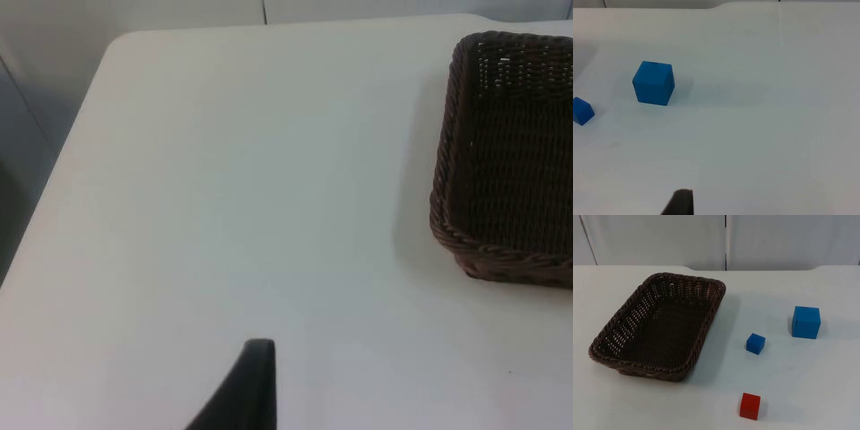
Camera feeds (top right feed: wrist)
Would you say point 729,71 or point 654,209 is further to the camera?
point 729,71

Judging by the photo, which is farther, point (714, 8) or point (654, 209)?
point (714, 8)

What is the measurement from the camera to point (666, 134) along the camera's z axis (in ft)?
1.61

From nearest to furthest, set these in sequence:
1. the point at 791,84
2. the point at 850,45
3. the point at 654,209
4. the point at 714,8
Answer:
the point at 654,209, the point at 791,84, the point at 850,45, the point at 714,8

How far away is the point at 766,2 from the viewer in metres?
0.74

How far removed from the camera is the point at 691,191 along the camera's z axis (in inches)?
16.24

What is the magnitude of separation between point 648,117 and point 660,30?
239 mm

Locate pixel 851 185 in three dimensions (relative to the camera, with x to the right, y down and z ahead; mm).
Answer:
(176, 102, 428)

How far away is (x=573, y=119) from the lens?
0.51 meters

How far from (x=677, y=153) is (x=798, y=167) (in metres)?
0.17

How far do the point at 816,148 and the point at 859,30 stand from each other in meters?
0.32

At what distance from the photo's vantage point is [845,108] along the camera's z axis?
0.52 m

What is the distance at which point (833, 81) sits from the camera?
0.56m

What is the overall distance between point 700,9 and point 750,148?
0.39 metres

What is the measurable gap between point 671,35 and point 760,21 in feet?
0.61

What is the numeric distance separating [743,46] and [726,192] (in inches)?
12.32

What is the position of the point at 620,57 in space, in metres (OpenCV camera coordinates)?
(-0.181, -0.095, 0.621)

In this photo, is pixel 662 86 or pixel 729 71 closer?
pixel 662 86

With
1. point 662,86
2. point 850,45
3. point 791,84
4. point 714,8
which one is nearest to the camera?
point 662,86

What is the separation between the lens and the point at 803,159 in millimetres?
457

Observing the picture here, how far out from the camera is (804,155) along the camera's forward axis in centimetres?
46.2

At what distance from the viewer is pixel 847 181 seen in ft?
1.42

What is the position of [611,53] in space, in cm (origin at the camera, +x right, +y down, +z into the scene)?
(-20.1, -10.5, 63.0)
